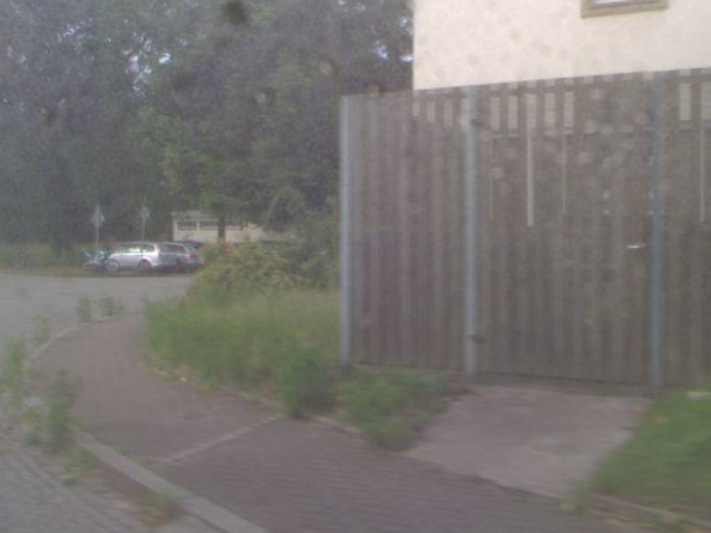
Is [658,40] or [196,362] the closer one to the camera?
[196,362]

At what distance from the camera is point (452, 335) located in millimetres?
7876

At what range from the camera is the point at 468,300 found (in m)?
7.80

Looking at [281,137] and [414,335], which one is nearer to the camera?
[414,335]

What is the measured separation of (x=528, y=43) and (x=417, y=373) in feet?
36.7

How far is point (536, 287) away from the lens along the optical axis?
296 inches

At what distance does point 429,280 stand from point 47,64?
35031 millimetres

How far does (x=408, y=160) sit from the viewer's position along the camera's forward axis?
316 inches

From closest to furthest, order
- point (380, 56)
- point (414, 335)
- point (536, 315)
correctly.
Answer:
point (536, 315) → point (414, 335) → point (380, 56)

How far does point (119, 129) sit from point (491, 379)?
1638 inches

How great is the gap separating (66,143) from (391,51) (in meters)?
30.2

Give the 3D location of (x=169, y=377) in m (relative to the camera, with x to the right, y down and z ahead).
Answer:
(-1.98, 1.14, 9.47)

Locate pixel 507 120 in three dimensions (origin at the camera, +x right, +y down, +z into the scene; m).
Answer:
(1.30, -1.20, 7.62)

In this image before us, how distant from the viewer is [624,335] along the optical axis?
7.21 m

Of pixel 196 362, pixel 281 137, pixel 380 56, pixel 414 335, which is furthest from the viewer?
pixel 380 56

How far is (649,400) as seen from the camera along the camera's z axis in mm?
7115

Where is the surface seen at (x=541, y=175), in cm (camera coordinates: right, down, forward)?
(156, -74, 749)

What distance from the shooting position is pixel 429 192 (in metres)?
7.98

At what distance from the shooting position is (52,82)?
4008cm

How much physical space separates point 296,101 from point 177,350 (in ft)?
29.3

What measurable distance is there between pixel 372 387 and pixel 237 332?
342 centimetres

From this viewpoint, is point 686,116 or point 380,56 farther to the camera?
point 380,56

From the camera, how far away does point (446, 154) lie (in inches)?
311
